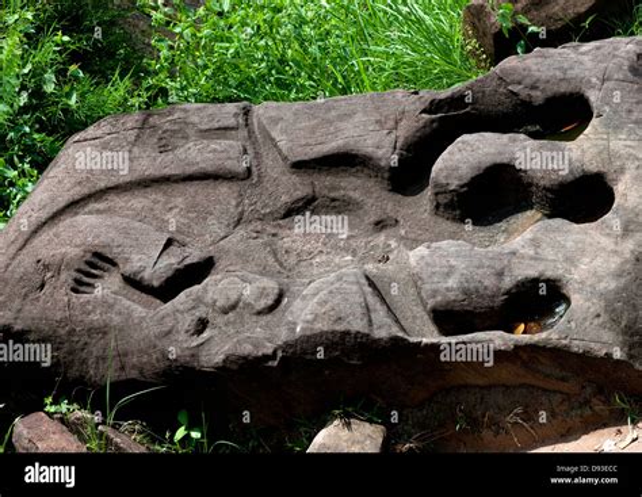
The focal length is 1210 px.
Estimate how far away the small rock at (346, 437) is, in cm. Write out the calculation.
Edge pixels: (315, 435), (385, 435)
Actual size ≈ 24.1 cm
Size in pixels = 385 − 315 = 70 px
Distance = focal length × actual size ÷ size in pixels = 1210 × 24.1 ÷ 70 = 416.6 cm
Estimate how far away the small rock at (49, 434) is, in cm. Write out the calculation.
Edge pixels: (13, 445), (85, 445)
Actual size ≈ 26.2 cm
Size in pixels = 85 − 13 = 72 px
Distance = focal length × actual size ÷ size in pixels = 1210 × 26.2 ÷ 72 = 440.3 cm
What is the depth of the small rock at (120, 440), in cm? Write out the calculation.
Edge pixels: (98, 426), (147, 452)
Actual size ≈ 20.1 cm
Size in pixels = √((147 − 98)² + (452 − 426)²) = 55 px
Distance = focal length × actual size ÷ size in pixels = 1210 × 20.1 ÷ 55 = 442.2 cm
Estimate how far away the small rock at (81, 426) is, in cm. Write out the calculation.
Edge pixels: (67, 414), (91, 437)
Actual size ≈ 12.4 cm
Size in pixels = √((91 − 67)² + (437 − 414)²) = 33 px
Distance = focal length × actual size ÷ size in pixels = 1210 × 12.4 ÷ 33 = 454.7 cm
